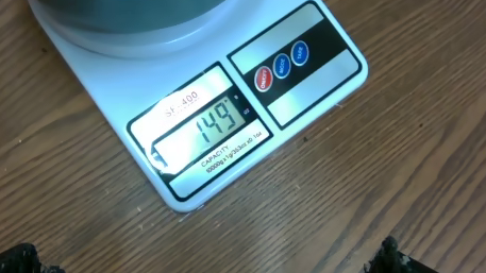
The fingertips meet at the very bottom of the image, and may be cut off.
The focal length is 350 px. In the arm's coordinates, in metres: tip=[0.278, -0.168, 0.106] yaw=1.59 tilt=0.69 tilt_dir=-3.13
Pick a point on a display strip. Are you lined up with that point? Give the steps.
Display strip: at (213, 123)
Spot straight below the gripper: (207, 243)
Offset right in the image ≈ 0.002 m
Offset up in the image ≈ 0.069 m
Image right, in the arm's axes = (cos(yaw), sin(yaw)) = (cos(1.59), sin(1.59)) = (-0.019, 1.000)
Image up, in the arm's axes = (-sin(yaw), cos(yaw)) = (-1.000, -0.019)
Move = offset right × image right + offset up × image up = 0.002 × (-0.019, 1.000) + 0.069 × (-1.000, -0.019) = (-0.069, 0.001) m
New position = tip + move = (0.278, -0.168) + (-0.069, 0.001) = (0.209, -0.167) m
Length of the move = √((-0.069)² + 0.001²) = 0.069 m
Lined up (within 0.02 m)? 0.069 ≥ 0.02, so no
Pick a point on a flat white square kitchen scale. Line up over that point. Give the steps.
Flat white square kitchen scale: at (322, 67)
Spot straight below the gripper: (207, 243)
Offset right in the image ≈ 0.070 m
Offset up in the image ≈ 0.106 m
Image right, in the arm's axes = (cos(yaw), sin(yaw)) = (cos(1.59), sin(1.59)) = (-0.019, 1.000)
Image up, in the arm's axes = (-sin(yaw), cos(yaw)) = (-1.000, -0.019)
Move = offset right × image right + offset up × image up = 0.070 × (-0.019, 1.000) + 0.106 × (-1.000, -0.019) = (-0.107, 0.068) m
New position = tip + move = (0.278, -0.168) + (-0.107, 0.068) = (0.171, -0.100) m
Length of the move = √((-0.107)² + 0.068²) = 0.127 m
Lined up before moving (within 0.02 m)? 0.127 ≥ 0.02, so no
